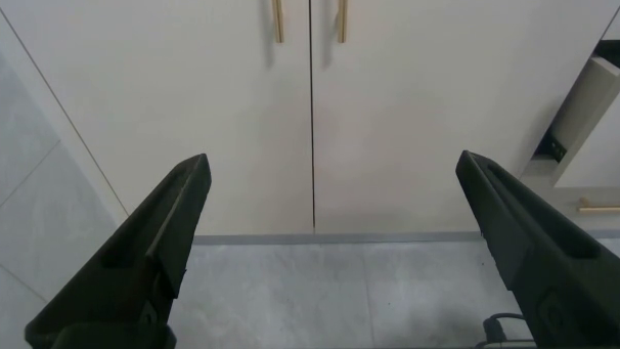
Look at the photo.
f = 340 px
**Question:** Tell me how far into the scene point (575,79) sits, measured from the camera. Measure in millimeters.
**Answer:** 491

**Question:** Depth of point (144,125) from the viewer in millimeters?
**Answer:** 547

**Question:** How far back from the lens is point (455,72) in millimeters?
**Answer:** 481

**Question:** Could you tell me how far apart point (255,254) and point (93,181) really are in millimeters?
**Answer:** 385

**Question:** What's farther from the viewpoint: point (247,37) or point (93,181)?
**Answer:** point (93,181)

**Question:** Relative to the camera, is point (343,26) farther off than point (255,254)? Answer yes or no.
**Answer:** No.

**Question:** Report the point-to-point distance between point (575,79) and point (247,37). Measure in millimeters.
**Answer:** 484

